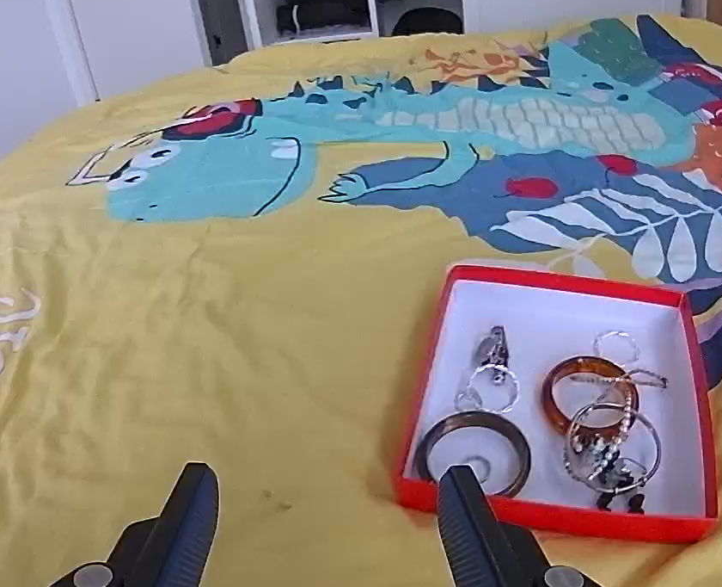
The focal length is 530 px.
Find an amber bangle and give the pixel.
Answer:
(578, 398)

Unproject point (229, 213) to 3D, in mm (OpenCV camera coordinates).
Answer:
(-159, -98, 625)

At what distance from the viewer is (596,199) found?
545mm

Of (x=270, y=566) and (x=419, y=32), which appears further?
(x=419, y=32)

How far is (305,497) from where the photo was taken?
32.3 centimetres

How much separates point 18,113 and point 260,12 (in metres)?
1.238

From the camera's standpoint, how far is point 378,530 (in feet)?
0.980

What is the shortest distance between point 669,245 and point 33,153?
1.223 metres

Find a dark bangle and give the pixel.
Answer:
[471,454]

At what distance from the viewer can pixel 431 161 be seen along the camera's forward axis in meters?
0.661

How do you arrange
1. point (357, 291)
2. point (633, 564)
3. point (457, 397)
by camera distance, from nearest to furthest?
1. point (633, 564)
2. point (457, 397)
3. point (357, 291)

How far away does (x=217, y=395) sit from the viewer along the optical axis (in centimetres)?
40.4

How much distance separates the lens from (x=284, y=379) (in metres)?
0.410

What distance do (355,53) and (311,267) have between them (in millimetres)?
824

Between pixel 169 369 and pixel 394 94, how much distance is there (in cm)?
66.2

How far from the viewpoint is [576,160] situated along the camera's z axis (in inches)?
24.69

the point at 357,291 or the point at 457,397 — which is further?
the point at 357,291

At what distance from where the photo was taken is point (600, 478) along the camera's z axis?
307 millimetres

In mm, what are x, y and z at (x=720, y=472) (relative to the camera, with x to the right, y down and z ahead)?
(245, 113, 281)
